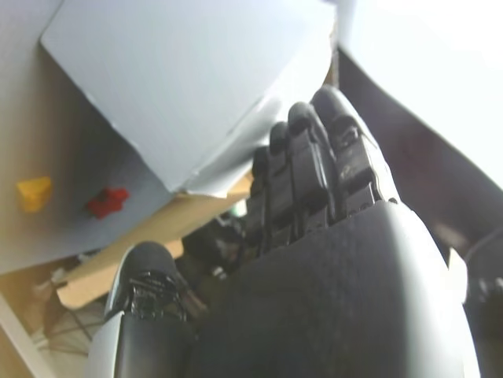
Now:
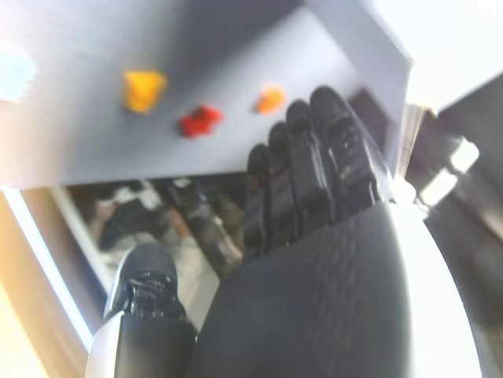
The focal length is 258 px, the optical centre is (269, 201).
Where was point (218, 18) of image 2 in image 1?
[93, 132]
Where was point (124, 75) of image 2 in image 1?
[17, 186]
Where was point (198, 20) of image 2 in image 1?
[74, 138]
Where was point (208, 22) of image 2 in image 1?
[85, 136]
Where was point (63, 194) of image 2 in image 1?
out of view
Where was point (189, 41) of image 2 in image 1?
[71, 151]
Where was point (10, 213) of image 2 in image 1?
out of view
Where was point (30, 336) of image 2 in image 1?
out of view
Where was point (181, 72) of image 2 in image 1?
[71, 172]
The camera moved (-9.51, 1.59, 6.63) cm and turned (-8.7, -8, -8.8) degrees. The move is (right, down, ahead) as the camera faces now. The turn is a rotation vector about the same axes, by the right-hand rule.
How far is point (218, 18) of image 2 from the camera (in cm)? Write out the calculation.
In image 1: (93, 132)
Lens distortion: small
With the camera's turn undone = (93, 132) rotated by (8.7, 8, 8.8) degrees = (148, 72)
Disparity in x = 148 - 218 = -70 px
Pixels from centre = 148 - 269 = -121 px
Depth = (focal length × move right - pixels from centre × move ahead) / disparity = (258 × (-9.51) - (-121) × 6.63) / (-70) = (-2453.58 - (-802.23)) / (-70) = -1651.35 / (-70) = 23.6 cm
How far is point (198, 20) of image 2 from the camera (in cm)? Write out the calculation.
In image 1: (74, 138)
Lens distortion: small
With the camera's turn undone = (74, 138) rotated by (8.7, 8, 8.8) degrees = (131, 76)
Disparity in x = 131 - 198 = -67 px
Pixels from centre = 131 - 269 = -138 px
Depth = (focal length × move right - pixels from centre × move ahead) / disparity = (258 × (-9.51) - (-138) × 6.63) / (-67) = (-2453.58 - (-914.94)) / (-67) = -1538.64 / (-67) = 23.0 cm
